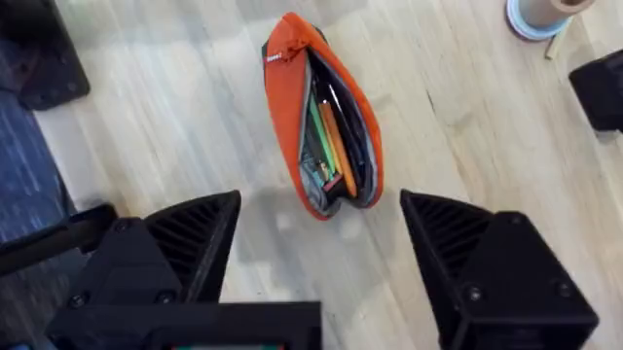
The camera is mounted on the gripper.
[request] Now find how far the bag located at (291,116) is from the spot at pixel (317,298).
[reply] 235 mm
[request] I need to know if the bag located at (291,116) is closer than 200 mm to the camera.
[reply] no
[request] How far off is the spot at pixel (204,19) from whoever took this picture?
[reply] 427 mm
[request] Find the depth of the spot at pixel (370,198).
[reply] 372 mm
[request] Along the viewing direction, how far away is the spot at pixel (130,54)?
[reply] 421 mm
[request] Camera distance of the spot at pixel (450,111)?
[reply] 452 mm
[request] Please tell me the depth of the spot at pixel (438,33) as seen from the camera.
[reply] 449 mm
